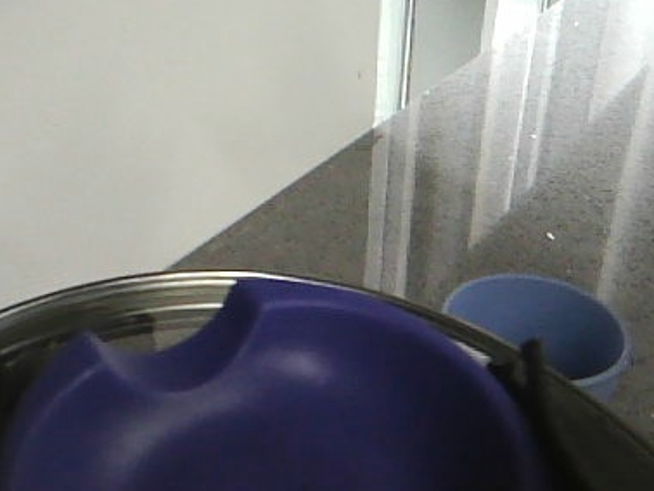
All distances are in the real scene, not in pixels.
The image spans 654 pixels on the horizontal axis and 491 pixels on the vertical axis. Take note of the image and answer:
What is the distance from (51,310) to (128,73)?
36.5cm

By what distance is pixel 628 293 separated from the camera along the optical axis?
60.6cm

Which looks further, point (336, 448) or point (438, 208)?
point (438, 208)

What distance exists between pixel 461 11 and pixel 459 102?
2.906 feet

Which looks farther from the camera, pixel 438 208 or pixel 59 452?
pixel 438 208

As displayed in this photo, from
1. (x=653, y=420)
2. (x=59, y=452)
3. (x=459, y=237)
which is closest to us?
(x=59, y=452)

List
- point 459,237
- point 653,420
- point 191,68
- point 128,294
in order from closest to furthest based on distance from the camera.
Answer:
point 128,294, point 653,420, point 191,68, point 459,237

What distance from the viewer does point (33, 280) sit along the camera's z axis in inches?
20.01

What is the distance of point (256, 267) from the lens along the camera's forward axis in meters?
0.598

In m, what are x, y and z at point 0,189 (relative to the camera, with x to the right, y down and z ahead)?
(-0.182, -0.031, 0.465)

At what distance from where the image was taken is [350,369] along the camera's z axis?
0.101m

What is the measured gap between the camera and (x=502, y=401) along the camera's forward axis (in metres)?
0.095

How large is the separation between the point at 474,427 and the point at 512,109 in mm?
803

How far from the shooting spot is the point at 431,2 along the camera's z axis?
5.600 feet

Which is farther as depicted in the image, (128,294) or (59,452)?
(128,294)

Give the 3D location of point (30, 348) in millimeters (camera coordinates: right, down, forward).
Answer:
(-60, 21, 172)

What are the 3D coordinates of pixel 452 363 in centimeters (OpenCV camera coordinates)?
(1.4, 1.3, 9.9)

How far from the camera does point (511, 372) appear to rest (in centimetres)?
10.6

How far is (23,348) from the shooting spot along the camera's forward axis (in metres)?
0.171

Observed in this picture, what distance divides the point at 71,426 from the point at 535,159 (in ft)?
2.363

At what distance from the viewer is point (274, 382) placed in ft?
0.326

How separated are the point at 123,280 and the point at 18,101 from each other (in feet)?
1.023
